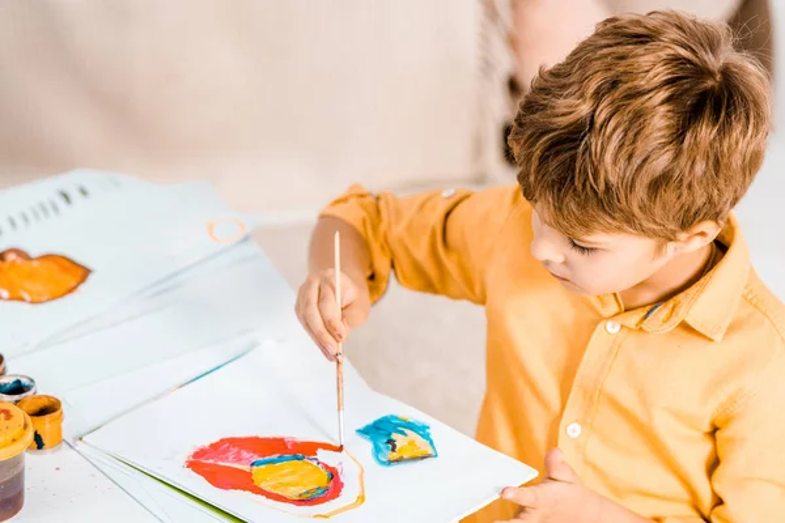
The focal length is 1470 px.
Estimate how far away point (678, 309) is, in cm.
114.9
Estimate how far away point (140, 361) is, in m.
1.184
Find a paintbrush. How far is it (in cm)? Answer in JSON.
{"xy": [340, 345], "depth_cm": 113.9}
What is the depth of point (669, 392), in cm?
115.8
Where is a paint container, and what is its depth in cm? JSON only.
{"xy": [43, 420], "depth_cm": 106.1}
